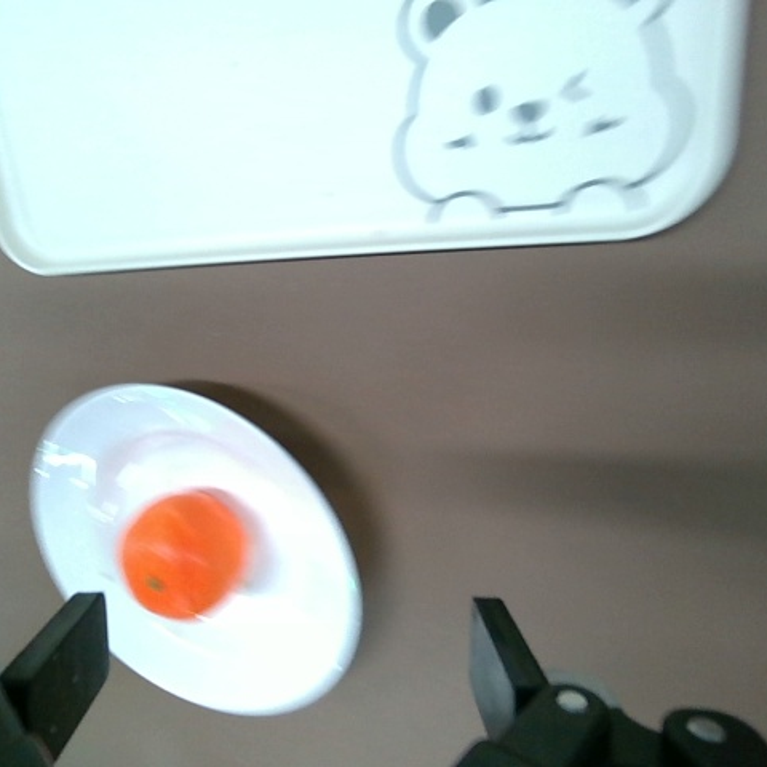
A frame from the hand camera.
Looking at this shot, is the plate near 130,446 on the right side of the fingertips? no
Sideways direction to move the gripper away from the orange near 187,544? right
